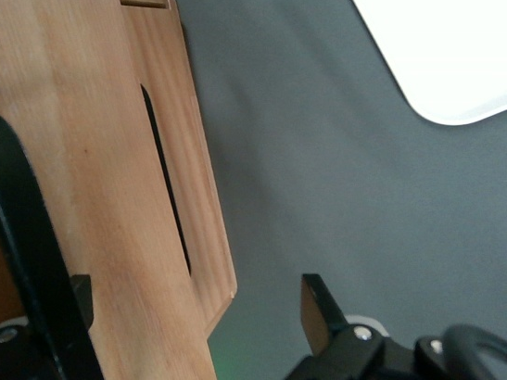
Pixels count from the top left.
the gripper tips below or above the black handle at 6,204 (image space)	Below.
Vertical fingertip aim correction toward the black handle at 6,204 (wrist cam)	Up.
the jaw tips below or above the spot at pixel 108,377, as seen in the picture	Above.
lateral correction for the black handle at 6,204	Left 1.7 inches.
